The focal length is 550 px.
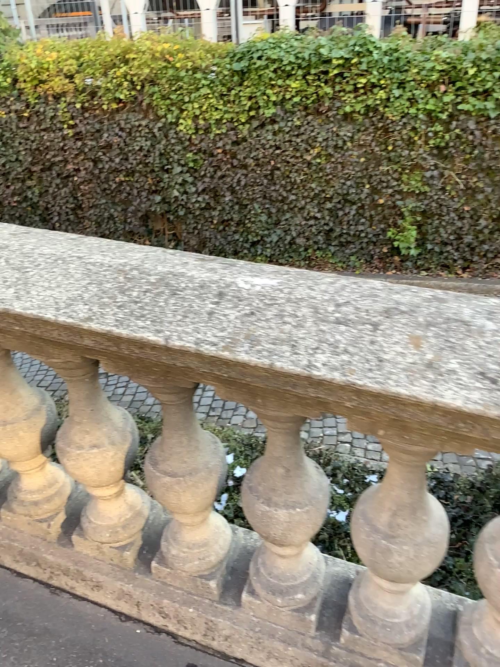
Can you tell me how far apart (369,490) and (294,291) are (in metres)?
0.46

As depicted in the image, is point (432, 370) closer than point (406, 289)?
Yes

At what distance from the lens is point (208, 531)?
1.45 m

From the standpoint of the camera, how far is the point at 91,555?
155 cm

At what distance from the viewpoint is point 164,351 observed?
0.94 meters

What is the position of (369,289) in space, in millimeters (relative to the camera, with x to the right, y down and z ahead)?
(219, -67, 999)

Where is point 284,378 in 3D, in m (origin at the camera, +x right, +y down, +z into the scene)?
(0.05, 0.08, 0.86)

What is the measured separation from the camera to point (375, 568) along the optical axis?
3.78ft

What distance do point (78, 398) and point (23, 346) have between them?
0.20m

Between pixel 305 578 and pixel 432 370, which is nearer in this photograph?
pixel 432 370

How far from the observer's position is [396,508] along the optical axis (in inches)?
43.9

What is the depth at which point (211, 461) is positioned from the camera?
135cm

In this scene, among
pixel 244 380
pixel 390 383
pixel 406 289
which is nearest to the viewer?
pixel 390 383

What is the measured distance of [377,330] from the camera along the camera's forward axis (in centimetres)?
89

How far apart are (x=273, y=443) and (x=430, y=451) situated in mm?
336

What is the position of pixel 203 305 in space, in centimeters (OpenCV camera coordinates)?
(-8, -4, 98)

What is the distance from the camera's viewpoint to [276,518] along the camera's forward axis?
1200mm

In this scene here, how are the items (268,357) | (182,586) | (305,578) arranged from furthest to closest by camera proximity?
(182,586), (305,578), (268,357)

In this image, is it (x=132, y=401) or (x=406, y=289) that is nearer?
(x=406, y=289)

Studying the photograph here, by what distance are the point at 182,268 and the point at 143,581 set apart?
3.04 ft

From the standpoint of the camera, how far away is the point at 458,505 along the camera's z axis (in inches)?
112

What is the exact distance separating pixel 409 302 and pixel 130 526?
3.33 ft

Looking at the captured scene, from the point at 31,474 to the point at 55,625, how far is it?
1.42 feet
